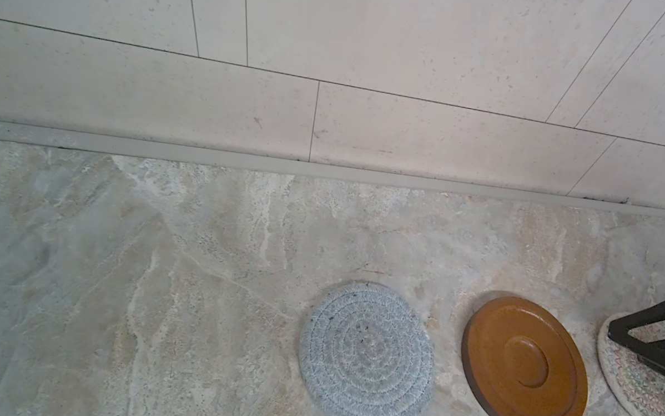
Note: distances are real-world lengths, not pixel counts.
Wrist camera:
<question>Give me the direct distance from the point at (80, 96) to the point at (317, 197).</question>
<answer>Approx. 214 mm.</answer>
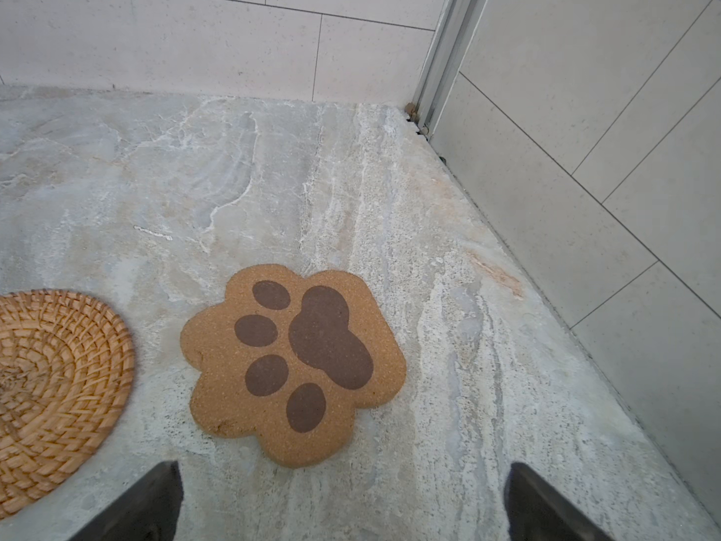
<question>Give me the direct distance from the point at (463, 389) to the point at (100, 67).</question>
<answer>Approx. 434 mm.</answer>
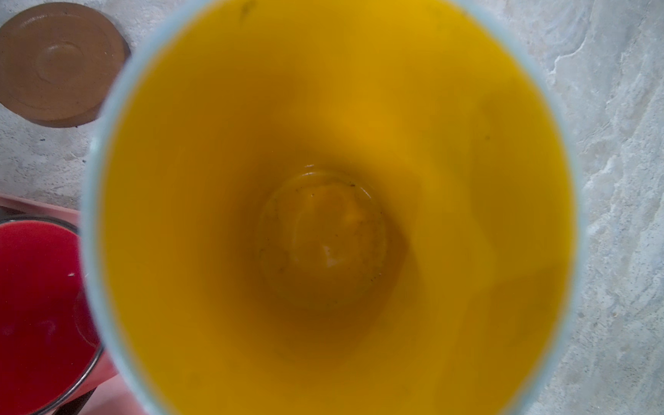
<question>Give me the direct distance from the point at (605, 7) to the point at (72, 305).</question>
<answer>Approx. 595 mm.</answer>
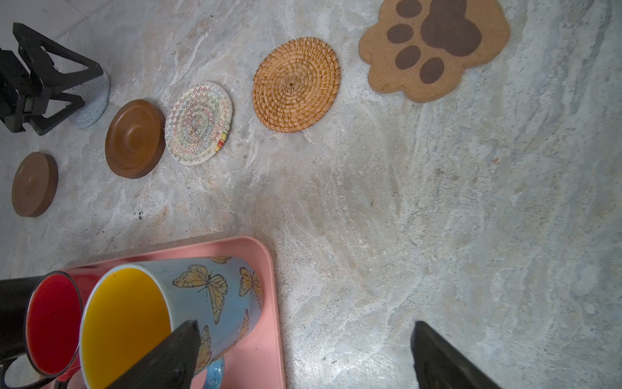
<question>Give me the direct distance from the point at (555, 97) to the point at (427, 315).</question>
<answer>Approx. 199 mm.</answer>
